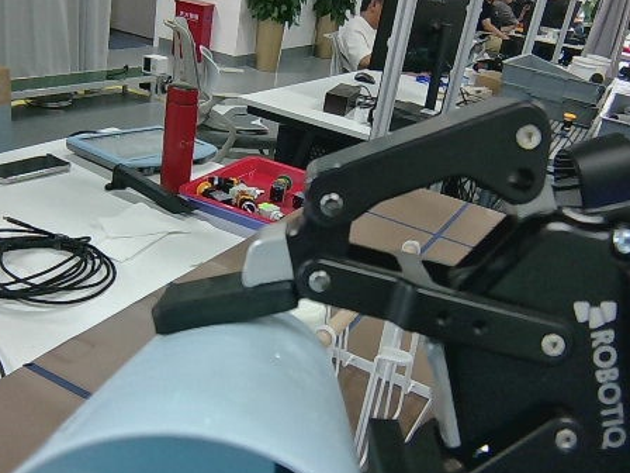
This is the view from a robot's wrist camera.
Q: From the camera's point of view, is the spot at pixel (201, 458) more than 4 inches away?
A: Yes.
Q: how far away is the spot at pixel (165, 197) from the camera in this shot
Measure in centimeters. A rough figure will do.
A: 127 centimeters.
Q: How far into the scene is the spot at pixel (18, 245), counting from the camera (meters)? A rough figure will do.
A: 1.04 meters.
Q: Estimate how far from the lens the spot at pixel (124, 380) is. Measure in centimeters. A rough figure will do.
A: 14 centimeters.
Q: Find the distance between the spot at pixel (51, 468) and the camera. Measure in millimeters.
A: 137 millimeters.
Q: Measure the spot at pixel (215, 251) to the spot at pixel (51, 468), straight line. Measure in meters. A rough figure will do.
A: 1.03 meters.
